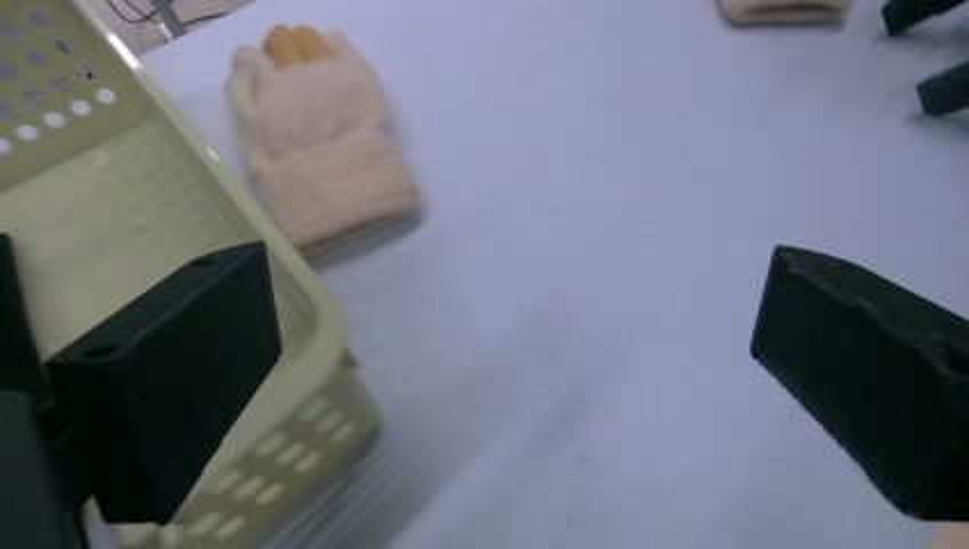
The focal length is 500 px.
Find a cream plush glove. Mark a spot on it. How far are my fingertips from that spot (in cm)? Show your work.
Where the fingertips would meet: pixel (506, 253), depth ~ 10.8 cm
Cream plush glove: pixel (321, 154), depth ~ 25.3 cm
Forward = object depth - fingertip depth = 25.3 - 10.8 = 14.5 cm
Right of the fingertips ~ -8.8 cm
Down from the fingertips ~ -5.7 cm
Straight-line distance = sqrt(forward**2 + right**2 + down**2) = sqrt(14.5**2 + (-8.8)**2 + (-5.7)**2) = 17.9 cm
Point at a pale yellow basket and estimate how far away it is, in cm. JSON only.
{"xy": [122, 200], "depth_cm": 27.1}
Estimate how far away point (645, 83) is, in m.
0.301
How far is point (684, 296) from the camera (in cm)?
22.1
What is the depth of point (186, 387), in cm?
6.3
